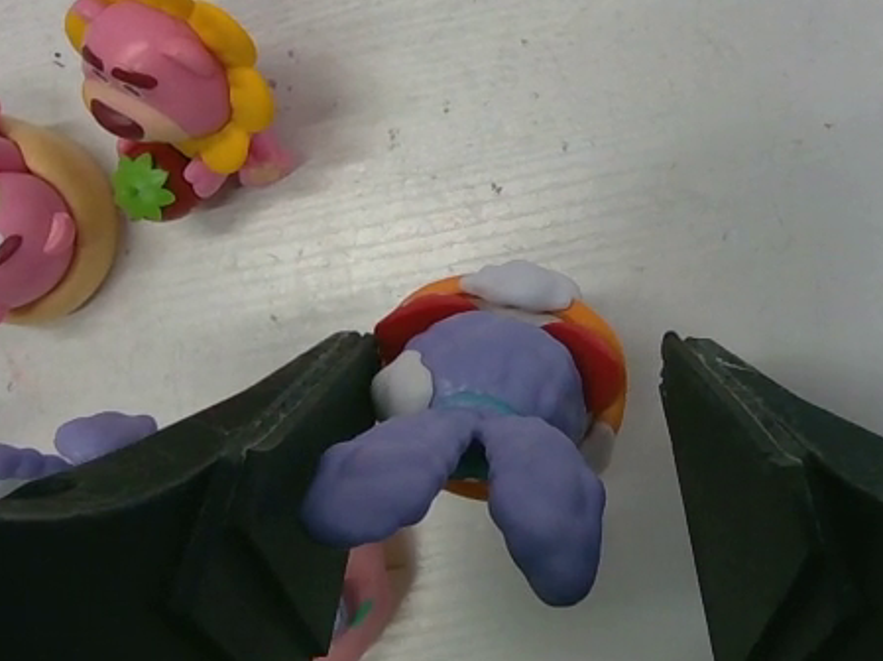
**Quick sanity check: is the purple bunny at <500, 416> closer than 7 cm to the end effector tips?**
Yes.

